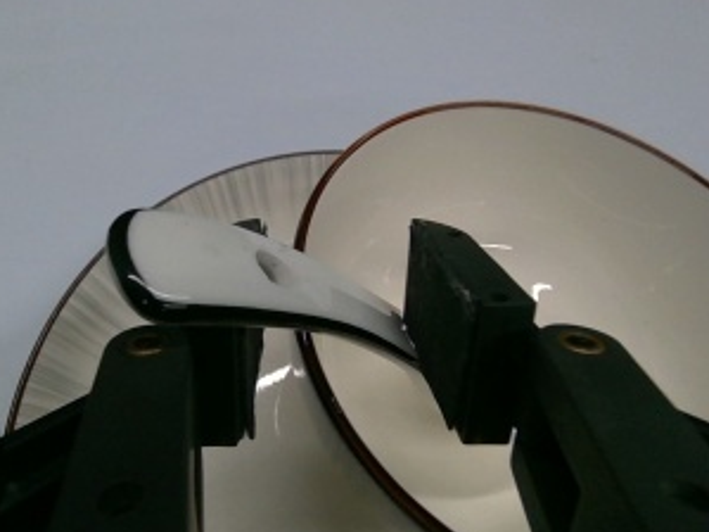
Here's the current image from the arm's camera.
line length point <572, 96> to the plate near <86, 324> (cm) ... 25.0
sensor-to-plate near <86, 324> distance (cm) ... 13.6
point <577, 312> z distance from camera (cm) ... 16.4
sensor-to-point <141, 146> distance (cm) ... 20.7
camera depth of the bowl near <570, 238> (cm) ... 15.5
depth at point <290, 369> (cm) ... 16.0
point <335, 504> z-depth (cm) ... 14.2
